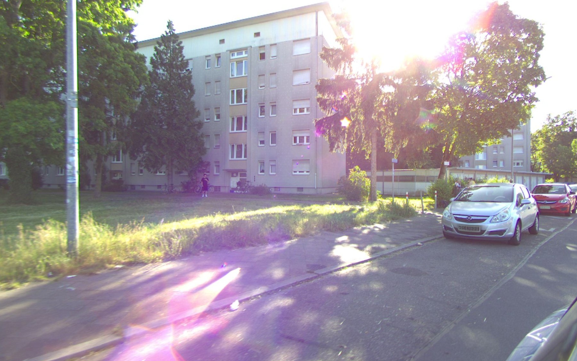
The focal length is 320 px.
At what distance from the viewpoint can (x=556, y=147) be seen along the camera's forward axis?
6201 cm

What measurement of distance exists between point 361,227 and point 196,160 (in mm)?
21106

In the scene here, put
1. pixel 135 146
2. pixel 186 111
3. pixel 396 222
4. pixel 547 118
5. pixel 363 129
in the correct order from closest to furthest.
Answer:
1. pixel 396 222
2. pixel 363 129
3. pixel 135 146
4. pixel 186 111
5. pixel 547 118

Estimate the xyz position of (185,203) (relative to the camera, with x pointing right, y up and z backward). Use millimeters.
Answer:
(-5973, -1283, -18346)

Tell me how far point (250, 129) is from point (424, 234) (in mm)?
23713

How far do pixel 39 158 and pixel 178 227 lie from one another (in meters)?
13.8

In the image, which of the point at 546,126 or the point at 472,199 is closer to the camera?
the point at 472,199

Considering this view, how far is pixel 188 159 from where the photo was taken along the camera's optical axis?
27.6 meters

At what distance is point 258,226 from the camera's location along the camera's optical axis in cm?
768

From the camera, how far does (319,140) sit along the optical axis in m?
28.1

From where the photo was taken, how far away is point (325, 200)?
20058 mm

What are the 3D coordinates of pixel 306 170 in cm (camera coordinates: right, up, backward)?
(192, 98, -3381)

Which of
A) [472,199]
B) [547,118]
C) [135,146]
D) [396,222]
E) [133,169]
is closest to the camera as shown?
[472,199]

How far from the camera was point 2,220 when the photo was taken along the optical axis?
35.0 feet

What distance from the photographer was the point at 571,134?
2377 inches

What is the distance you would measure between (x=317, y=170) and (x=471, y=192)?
60.9ft

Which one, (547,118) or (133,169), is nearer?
(133,169)

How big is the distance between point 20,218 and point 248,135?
21.2 m

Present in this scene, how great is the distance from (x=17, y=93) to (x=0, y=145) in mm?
8690

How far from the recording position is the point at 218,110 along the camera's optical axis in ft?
106

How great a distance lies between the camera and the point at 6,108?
12.0 meters

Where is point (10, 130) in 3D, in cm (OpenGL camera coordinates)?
(-949, 165, -1064)

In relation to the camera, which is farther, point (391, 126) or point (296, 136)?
point (296, 136)
